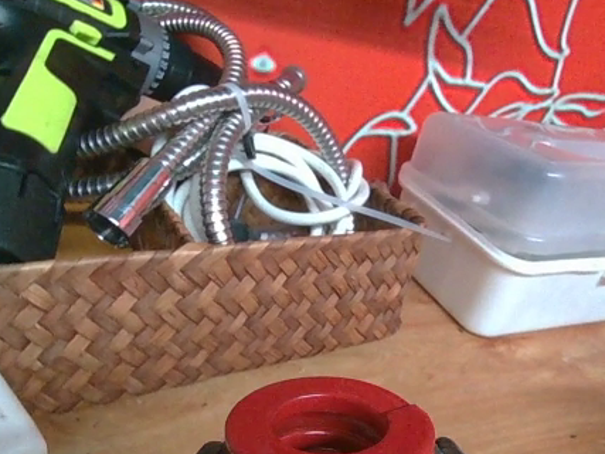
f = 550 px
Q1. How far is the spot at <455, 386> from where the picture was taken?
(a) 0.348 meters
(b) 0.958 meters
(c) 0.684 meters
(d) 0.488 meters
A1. (a) 0.348 meters

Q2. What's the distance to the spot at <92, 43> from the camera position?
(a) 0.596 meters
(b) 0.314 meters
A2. (b) 0.314 meters

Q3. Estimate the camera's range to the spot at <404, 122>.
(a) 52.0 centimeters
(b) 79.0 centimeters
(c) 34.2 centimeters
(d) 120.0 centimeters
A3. (a) 52.0 centimeters

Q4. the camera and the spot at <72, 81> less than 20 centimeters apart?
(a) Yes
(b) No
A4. (b) No

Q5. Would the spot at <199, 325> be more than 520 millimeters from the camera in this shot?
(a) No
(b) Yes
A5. (a) No

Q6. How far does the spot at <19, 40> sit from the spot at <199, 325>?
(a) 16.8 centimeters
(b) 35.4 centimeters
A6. (a) 16.8 centimeters

